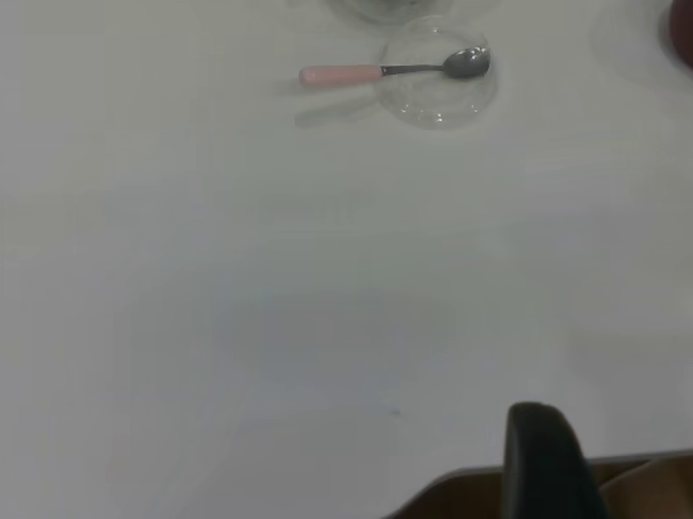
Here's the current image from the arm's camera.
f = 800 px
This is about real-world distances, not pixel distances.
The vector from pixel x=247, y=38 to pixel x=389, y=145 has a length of 13.6 cm.
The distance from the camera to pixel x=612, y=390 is 47.8 cm.
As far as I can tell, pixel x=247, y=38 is 59.3 cm from the camera.
